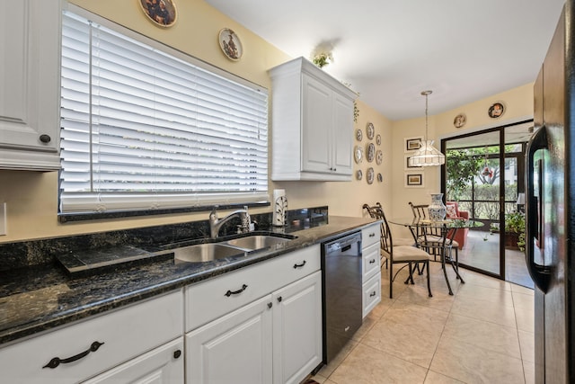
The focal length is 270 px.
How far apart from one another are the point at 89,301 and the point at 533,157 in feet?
5.26

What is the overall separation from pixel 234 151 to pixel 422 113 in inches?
153

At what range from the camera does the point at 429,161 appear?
3686 mm

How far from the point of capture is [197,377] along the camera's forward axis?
1.03 metres

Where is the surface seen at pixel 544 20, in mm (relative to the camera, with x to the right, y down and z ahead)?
(2041, -1361, 2115)

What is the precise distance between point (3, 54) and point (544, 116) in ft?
6.21

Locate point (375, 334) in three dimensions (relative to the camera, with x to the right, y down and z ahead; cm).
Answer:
(75, 121, 227)

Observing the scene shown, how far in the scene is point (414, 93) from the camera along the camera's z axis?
3656 millimetres

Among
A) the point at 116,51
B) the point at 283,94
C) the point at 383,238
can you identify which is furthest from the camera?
the point at 383,238

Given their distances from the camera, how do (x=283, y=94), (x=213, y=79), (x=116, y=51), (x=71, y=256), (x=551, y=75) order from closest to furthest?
1. (x=551, y=75)
2. (x=71, y=256)
3. (x=116, y=51)
4. (x=213, y=79)
5. (x=283, y=94)

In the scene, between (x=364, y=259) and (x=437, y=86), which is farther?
(x=437, y=86)

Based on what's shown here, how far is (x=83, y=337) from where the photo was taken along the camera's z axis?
29.4 inches

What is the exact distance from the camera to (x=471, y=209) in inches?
165

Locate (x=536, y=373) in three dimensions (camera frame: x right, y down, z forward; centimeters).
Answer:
(120, 87, 128)

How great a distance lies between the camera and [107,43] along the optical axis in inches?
54.3

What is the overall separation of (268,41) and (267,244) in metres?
1.74

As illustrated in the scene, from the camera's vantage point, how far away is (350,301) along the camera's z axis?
80.9 inches

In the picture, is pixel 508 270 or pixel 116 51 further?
pixel 508 270

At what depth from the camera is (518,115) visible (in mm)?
3459

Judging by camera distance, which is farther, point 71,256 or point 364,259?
point 364,259

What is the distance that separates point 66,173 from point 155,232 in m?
0.52

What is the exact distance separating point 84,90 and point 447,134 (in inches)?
190

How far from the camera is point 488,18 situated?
209cm
